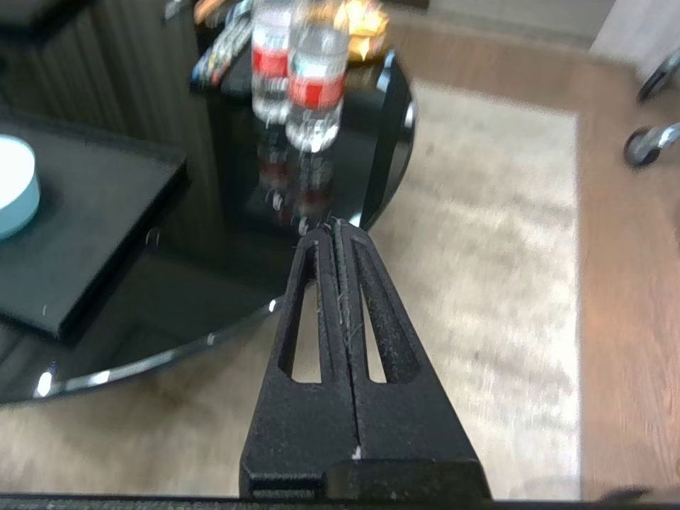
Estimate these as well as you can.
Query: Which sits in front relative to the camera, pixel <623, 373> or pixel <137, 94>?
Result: Pixel <137, 94>.
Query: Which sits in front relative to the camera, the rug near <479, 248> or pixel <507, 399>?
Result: Pixel <507, 399>.
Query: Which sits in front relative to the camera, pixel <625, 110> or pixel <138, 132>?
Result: Pixel <138, 132>.
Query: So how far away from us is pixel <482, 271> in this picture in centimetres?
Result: About 105.0 cm.
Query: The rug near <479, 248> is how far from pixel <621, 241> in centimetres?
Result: About 35.2 cm.
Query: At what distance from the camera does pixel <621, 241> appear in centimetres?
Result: About 114.7 cm.
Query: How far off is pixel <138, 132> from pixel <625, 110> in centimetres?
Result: About 151.4 cm.
